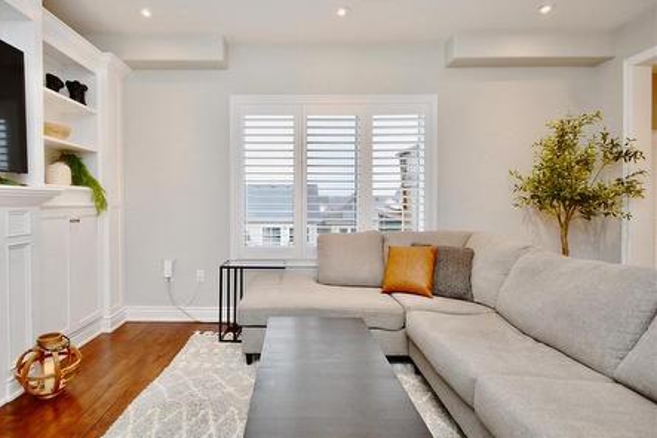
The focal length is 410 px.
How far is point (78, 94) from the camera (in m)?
3.400
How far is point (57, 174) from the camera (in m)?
3.193
